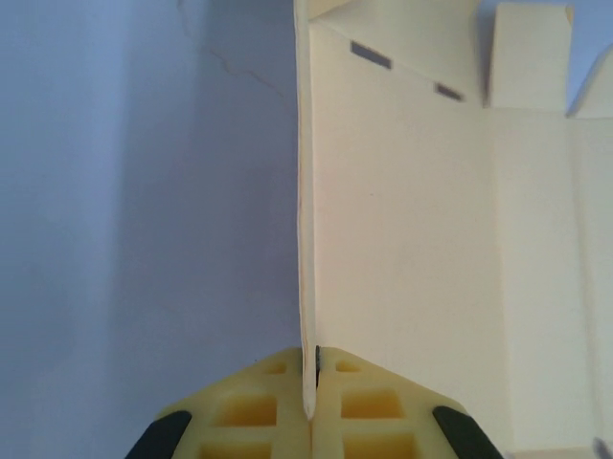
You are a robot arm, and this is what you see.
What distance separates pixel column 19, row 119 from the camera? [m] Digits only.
0.199
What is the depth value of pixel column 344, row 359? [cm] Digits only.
8.4
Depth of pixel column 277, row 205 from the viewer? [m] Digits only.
0.188
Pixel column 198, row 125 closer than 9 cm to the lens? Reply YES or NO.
NO
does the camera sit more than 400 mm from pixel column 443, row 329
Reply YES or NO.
NO
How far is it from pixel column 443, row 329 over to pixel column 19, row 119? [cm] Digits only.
24.0
